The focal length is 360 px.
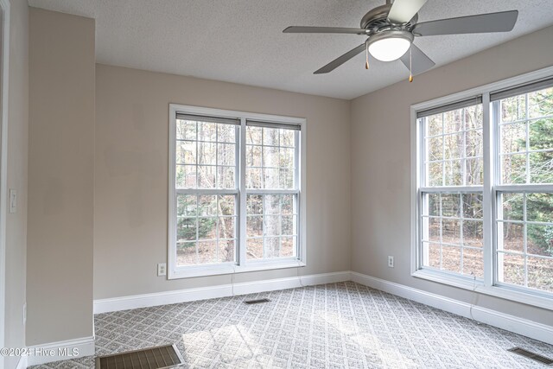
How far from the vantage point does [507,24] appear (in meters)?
2.06

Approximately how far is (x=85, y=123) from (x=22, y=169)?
22.2 inches

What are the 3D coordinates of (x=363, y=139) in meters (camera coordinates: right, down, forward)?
(1.19, -0.61, 4.97)

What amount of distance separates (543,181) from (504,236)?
1.97ft

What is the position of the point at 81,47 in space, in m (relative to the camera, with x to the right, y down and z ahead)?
(-1.50, -1.05, 2.80)

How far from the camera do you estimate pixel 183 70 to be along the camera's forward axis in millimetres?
3971

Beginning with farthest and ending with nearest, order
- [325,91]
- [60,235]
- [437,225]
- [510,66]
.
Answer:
1. [325,91]
2. [437,225]
3. [510,66]
4. [60,235]

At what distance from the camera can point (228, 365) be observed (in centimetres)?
255

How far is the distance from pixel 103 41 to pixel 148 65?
609 mm

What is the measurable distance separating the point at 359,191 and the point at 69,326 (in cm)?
368

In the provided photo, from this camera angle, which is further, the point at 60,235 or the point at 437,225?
the point at 437,225

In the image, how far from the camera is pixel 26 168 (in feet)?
8.41

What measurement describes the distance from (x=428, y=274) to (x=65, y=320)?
348cm

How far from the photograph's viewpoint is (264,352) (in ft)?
9.09

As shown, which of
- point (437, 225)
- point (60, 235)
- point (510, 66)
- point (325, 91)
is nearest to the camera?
point (60, 235)

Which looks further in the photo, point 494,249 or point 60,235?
point 494,249

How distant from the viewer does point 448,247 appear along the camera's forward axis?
388 centimetres

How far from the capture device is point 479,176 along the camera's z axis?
3.57 m

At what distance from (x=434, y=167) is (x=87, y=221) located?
3469mm

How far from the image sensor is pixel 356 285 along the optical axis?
481cm

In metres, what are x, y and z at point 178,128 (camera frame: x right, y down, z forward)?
(-1.12, -0.64, 4.17)

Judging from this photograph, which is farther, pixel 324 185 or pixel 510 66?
pixel 324 185

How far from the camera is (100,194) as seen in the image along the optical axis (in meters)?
3.69
